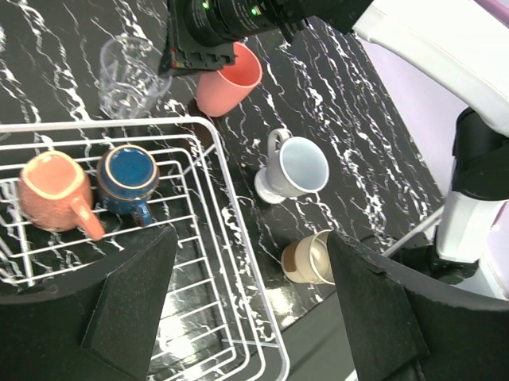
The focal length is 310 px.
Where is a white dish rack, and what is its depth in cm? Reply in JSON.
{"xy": [218, 332], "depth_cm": 41.4}
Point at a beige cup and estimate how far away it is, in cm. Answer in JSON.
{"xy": [305, 259], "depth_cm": 43.5}
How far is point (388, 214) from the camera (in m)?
0.651
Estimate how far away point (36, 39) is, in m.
0.415
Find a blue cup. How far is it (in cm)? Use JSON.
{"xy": [128, 171], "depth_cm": 31.8}
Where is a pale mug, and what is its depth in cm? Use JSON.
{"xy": [296, 171], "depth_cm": 49.3}
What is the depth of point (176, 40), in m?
0.314
